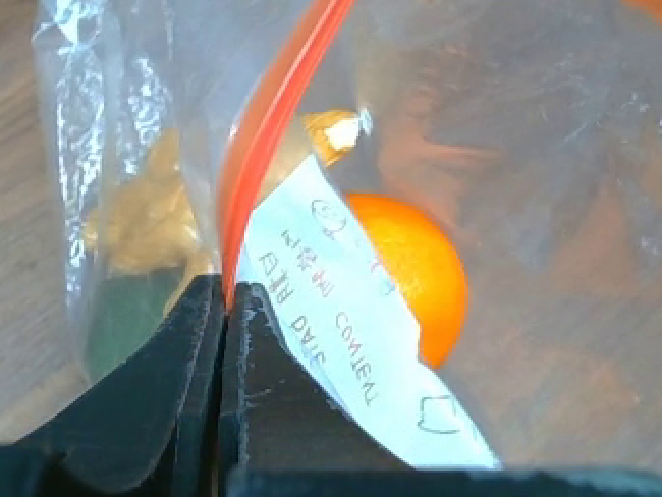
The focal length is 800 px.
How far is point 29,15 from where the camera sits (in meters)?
0.345

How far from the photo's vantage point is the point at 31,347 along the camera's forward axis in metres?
0.331

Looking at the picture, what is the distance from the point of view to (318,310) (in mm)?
182

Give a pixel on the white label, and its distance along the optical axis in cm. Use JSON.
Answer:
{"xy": [353, 322], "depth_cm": 18.5}

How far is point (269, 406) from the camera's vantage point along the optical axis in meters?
0.093

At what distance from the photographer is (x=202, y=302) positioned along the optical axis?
5.19 inches

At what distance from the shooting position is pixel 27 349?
0.331 m

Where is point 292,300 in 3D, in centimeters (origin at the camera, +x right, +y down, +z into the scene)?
(-0.9, 1.1, 17.8)

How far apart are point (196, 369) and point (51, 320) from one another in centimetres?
25.3

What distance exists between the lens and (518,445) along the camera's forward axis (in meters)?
0.357

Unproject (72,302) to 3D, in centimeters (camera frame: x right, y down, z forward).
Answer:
(-10.9, 2.3, 33.1)

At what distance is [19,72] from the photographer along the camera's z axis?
0.342m
